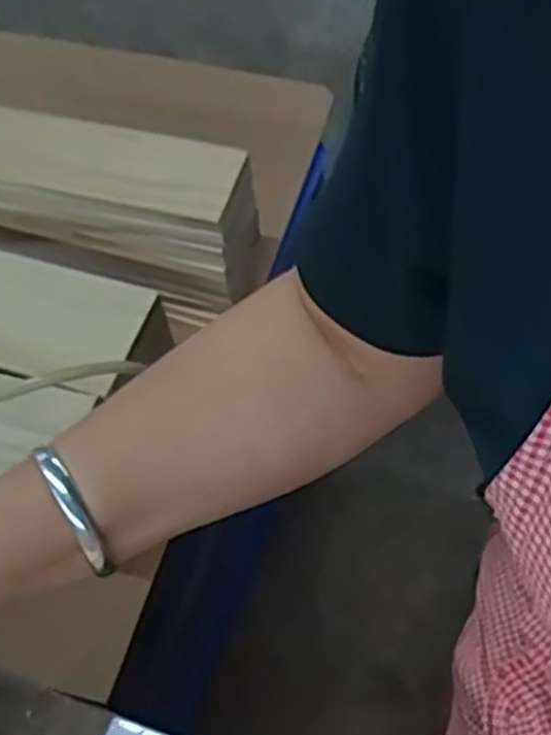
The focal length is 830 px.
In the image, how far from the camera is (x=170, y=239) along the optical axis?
2.407 feet

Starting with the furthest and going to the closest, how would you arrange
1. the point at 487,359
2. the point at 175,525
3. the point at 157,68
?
the point at 157,68 → the point at 175,525 → the point at 487,359

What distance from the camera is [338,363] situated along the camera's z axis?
35.7 centimetres

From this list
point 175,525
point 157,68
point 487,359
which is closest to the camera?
point 487,359

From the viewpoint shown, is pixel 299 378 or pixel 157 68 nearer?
pixel 299 378

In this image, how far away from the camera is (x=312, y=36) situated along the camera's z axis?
163.4cm

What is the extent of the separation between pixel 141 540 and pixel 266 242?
0.54m

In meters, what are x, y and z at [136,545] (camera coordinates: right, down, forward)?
(-0.060, 0.077, 0.351)

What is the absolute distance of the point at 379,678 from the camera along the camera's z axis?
3.313ft

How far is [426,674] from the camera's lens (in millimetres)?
1029

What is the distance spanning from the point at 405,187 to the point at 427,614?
3.005 ft

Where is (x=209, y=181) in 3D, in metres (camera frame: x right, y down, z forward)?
(-0.053, -0.148, 0.722)

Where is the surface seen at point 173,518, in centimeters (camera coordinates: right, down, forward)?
(-4.4, 6.5, 35.3)

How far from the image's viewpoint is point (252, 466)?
0.36 meters

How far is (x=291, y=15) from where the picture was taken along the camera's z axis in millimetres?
1641

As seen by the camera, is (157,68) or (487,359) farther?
(157,68)

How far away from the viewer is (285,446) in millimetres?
360

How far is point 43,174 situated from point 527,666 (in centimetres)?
55.2

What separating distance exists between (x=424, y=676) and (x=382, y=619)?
0.09 meters

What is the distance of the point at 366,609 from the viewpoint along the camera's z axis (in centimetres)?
103.9

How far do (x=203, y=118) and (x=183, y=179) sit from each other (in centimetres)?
25.0

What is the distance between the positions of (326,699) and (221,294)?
1.736ft
